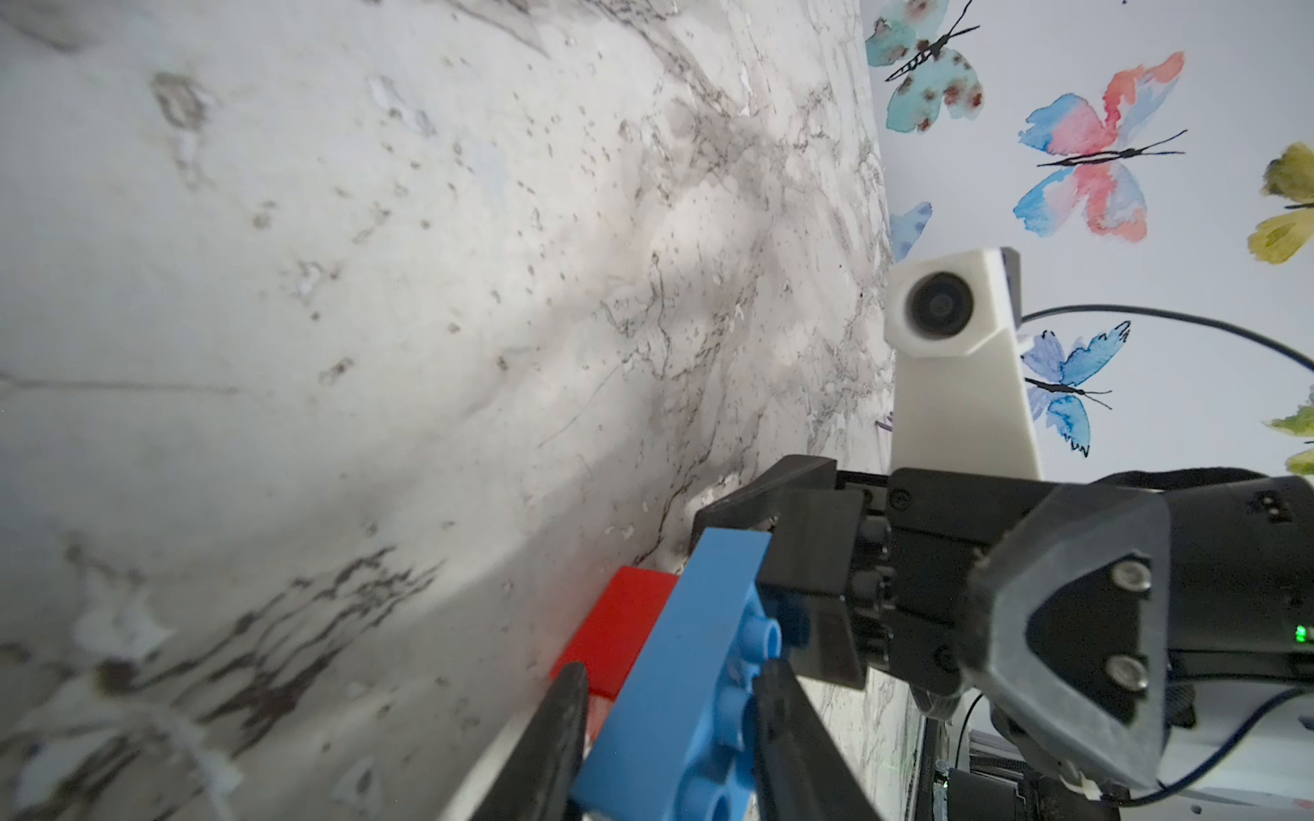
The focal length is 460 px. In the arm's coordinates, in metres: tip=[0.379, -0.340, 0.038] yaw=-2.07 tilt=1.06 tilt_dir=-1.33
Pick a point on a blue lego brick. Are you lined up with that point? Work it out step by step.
Blue lego brick: at (668, 765)
Where the gripper would land if lowered straight down: (626, 668)
Offset right in the image ≈ -0.016 m (measured parallel to the ground, though from here the point appears right of the landing spot)
Offset up in the image ≈ -0.006 m
Image right, in the arm's axes = (cos(yaw), sin(yaw)) = (cos(-2.07), sin(-2.07)) = (-0.479, -0.878)
Image up, in the arm's axes = (-sin(yaw), cos(yaw)) = (0.878, -0.479)
Move = offset right · image right + offset up · image up = -0.016 · (-0.479, -0.878) + (-0.006) · (0.878, -0.479) = (0.002, 0.017) m
Goal = tip + move = (0.379, -0.340) + (0.002, 0.017) = (0.381, -0.323) m
Distance to move = √(0.002² + 0.017²) = 0.017 m
Lined up (within 0.02 m)? 0.017 < 0.02, so yes
